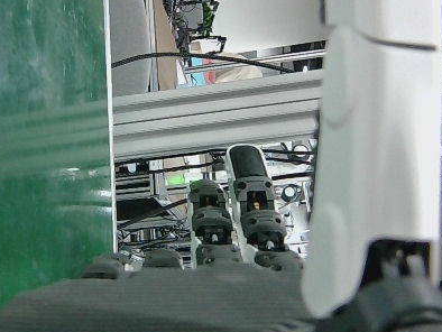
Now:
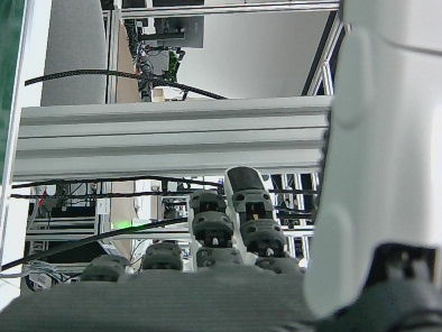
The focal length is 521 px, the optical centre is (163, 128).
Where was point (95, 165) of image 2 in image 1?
[168, 144]
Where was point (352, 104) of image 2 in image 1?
on the gripper
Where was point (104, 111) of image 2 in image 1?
[171, 96]
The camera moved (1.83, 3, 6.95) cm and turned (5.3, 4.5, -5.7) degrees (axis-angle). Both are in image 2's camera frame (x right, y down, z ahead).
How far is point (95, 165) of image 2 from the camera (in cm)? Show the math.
Same point in image 1: (168, 144)
Lens distortion: small
With the camera's turn undone = (168, 144) rotated by (-5.3, -4.5, 5.7) degrees = (123, 191)
Disparity in x = 123 - 95 = 28 px
Pixels from centre = 123 - 163 = -40 px
Depth = (focal length × move right - pixels from centre × move ahead) / disparity = (521 × 1.83 - (-40) × 6.95) / 28 = (953.43 - (-278)) / 28 = 1231.43 / 28 = 44.0 cm
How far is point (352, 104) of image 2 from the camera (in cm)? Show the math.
Same point in image 1: it moves with the camera, so can't triangulate
Depth by eye ≈ 7.1 cm
